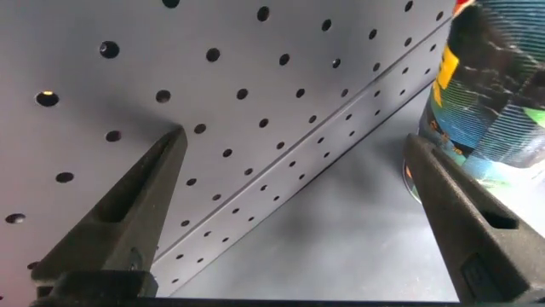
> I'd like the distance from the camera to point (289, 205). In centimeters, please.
23.0 centimeters
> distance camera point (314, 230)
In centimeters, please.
21.8 centimeters
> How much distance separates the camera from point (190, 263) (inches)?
8.3 inches
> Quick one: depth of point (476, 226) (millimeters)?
79 millimeters
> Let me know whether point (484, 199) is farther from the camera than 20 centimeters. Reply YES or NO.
NO
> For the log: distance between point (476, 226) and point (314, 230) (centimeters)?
14.6 centimeters
